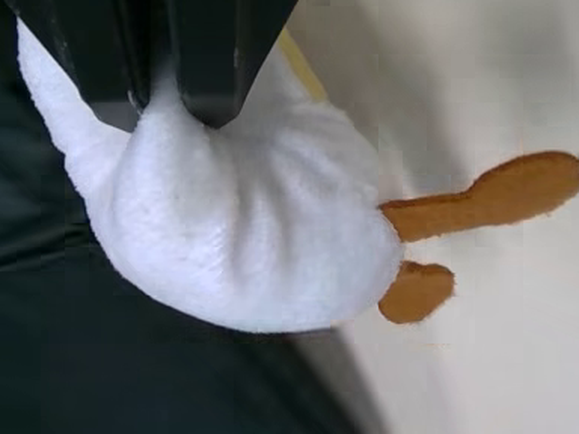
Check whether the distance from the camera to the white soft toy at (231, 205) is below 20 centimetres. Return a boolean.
true
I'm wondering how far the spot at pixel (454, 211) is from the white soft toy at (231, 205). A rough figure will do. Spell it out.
five centimetres
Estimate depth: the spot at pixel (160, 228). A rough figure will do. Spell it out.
nine centimetres
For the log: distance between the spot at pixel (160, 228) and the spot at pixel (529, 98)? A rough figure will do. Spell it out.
twelve centimetres
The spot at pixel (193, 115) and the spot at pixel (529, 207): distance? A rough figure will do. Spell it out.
eight centimetres
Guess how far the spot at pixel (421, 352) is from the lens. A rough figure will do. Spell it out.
twenty-five centimetres
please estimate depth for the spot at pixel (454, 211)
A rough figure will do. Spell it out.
twelve centimetres
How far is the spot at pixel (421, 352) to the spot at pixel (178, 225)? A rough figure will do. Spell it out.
nineteen centimetres
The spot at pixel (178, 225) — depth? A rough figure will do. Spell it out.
nine centimetres
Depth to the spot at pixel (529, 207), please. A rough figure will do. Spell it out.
thirteen centimetres
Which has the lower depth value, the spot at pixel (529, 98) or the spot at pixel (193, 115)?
the spot at pixel (193, 115)
